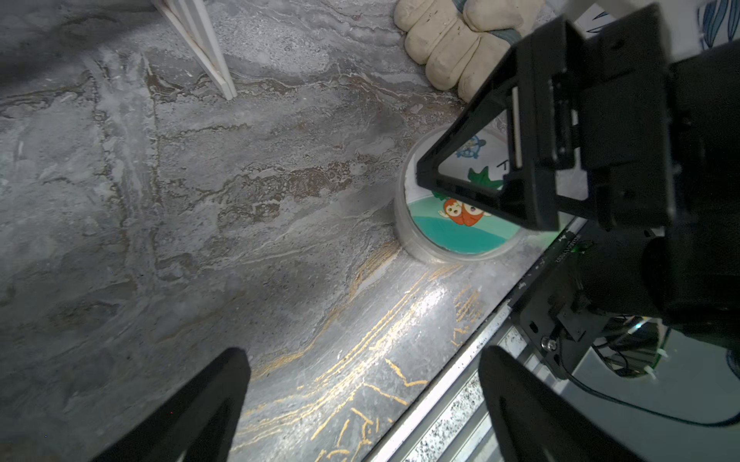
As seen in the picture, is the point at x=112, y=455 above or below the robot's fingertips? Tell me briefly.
In the picture, the point at x=112, y=455 is below the robot's fingertips.
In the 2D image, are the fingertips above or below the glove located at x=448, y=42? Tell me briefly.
The fingertips appear below the glove located at x=448, y=42 in the 2D image.
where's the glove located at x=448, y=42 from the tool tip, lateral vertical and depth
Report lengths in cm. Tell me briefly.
Travel 9.1 cm to the right, 11.9 cm up and 26.7 cm forward.
